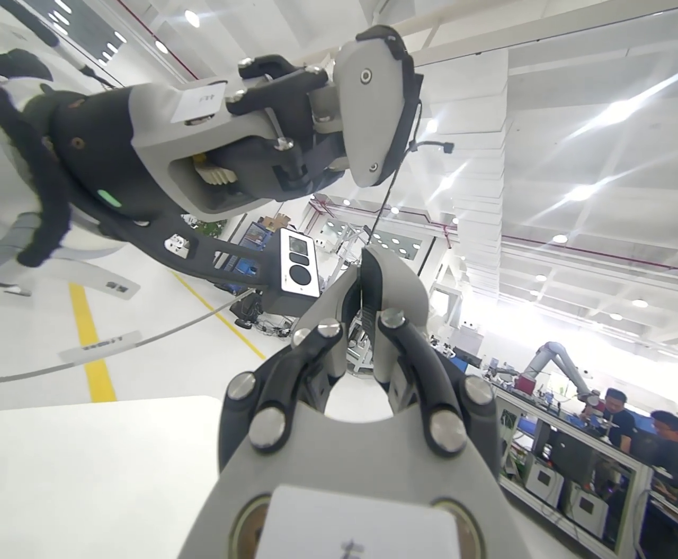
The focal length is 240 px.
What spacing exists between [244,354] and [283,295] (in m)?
2.905

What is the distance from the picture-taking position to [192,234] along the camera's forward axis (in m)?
0.153

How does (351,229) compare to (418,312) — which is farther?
(351,229)

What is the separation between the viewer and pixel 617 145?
11.458ft

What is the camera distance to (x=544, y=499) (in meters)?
2.159

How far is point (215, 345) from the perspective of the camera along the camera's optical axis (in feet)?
8.082

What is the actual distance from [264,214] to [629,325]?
8.558m

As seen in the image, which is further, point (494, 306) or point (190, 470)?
point (494, 306)

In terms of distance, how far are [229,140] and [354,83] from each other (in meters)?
0.056

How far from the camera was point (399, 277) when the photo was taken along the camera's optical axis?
99mm

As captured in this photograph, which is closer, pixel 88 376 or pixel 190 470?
pixel 190 470

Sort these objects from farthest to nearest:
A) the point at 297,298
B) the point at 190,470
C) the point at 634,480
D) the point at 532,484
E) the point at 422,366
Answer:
1. the point at 532,484
2. the point at 634,480
3. the point at 190,470
4. the point at 297,298
5. the point at 422,366

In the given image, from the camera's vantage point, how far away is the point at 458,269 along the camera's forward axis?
7.185 m

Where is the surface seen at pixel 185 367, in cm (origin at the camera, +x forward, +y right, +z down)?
(188.2, -138.7, 84.3)

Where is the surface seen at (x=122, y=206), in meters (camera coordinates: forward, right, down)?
(0.112, -0.113, -0.026)

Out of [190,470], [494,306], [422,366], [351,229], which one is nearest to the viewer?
[422,366]

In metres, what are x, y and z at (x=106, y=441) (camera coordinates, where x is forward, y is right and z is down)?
(0.361, -0.389, 0.277)

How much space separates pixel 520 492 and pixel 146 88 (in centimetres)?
352.1

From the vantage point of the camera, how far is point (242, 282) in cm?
16.9

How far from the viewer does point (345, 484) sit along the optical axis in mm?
51

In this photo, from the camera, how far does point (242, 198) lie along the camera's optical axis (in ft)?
0.374

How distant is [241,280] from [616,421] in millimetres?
4130

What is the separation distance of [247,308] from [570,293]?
7.614m
